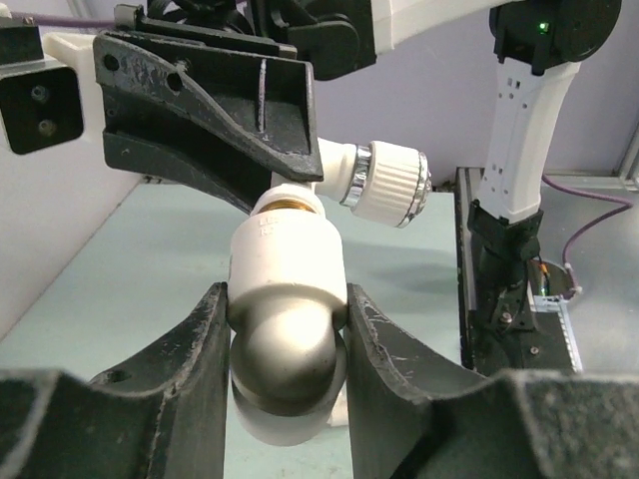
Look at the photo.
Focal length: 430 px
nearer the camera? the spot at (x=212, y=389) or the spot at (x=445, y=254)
spot at (x=212, y=389)
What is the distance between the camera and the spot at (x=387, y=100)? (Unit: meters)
0.842
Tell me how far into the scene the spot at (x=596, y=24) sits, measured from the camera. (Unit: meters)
0.386
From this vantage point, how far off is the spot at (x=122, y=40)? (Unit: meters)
0.189
